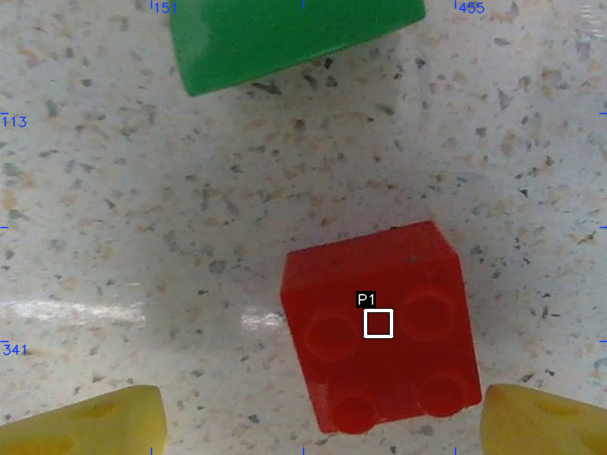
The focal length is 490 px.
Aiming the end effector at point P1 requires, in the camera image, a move up.
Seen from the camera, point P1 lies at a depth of 0.084 m.
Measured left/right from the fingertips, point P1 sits 0.009 m to the right.
